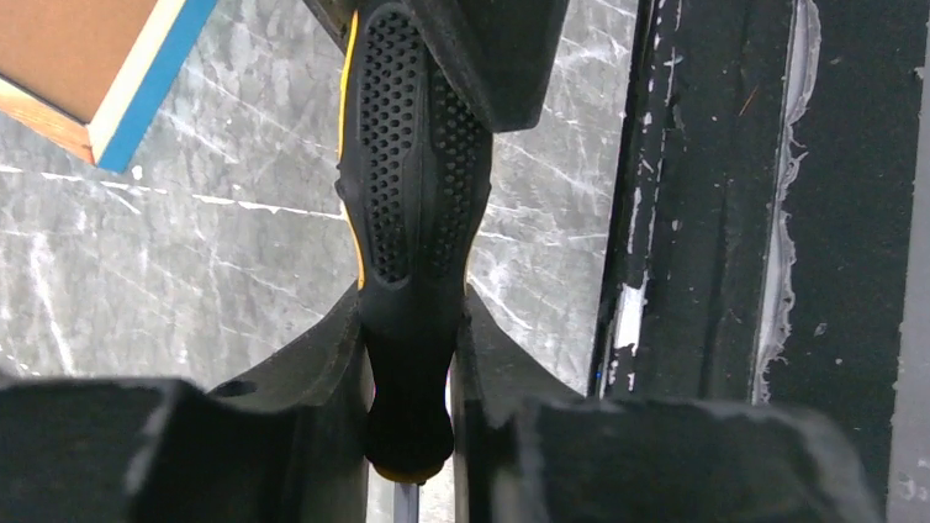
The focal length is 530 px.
Find: distance between gripper tips and the yellow-and-black screwdriver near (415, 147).
=> 66 mm
